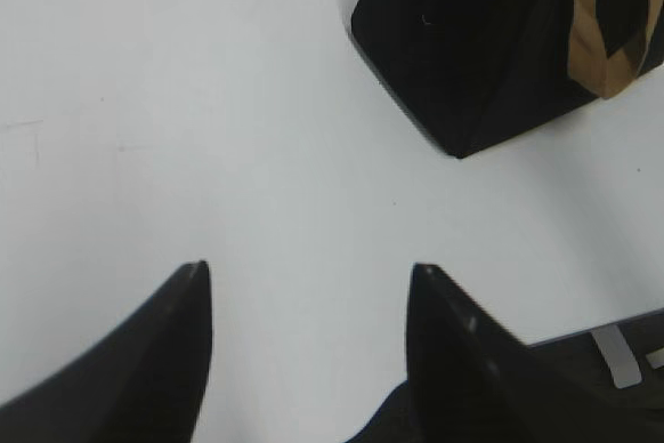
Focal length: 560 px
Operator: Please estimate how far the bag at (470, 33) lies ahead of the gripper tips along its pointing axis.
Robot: About 27.5 centimetres
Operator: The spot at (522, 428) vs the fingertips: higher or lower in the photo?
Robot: Lower
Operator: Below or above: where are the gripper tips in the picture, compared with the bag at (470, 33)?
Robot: Below
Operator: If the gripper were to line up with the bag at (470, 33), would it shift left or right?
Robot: Right
